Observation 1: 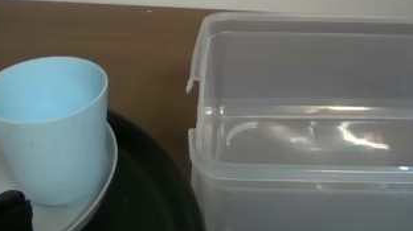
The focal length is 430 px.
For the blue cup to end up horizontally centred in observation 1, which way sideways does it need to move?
right
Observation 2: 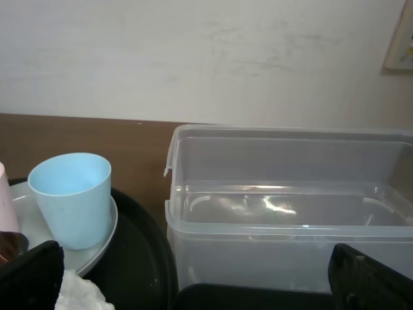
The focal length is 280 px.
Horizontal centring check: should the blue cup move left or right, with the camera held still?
right
